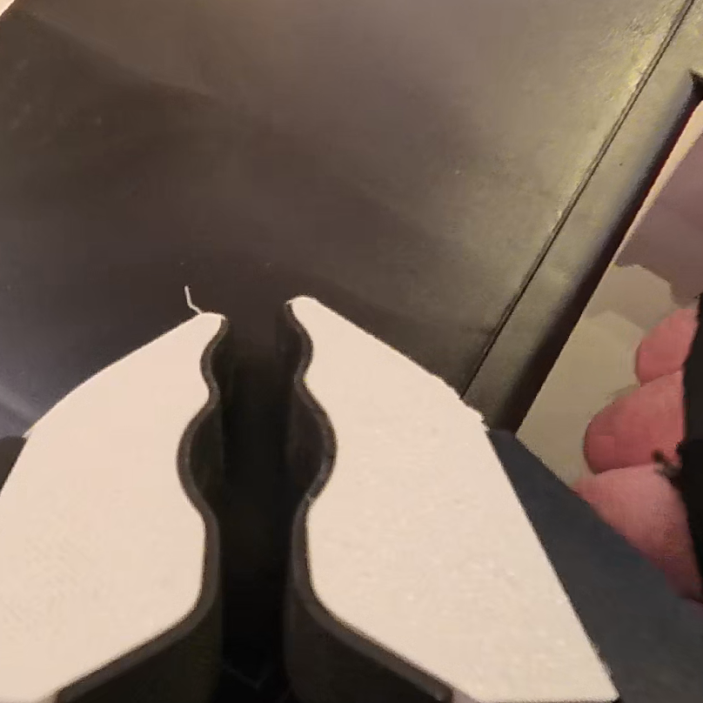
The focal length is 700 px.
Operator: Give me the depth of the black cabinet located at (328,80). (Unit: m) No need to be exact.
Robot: 0.17 m.
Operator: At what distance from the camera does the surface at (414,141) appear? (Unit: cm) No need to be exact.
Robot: I'd estimate 17 cm.
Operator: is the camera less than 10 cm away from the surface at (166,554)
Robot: Yes
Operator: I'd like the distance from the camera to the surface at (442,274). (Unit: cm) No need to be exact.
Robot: 16 cm.
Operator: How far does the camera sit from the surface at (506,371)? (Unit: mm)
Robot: Somewhere near 154 mm.
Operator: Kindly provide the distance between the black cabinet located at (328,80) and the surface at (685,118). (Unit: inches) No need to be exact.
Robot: About 3 in, straight-line.
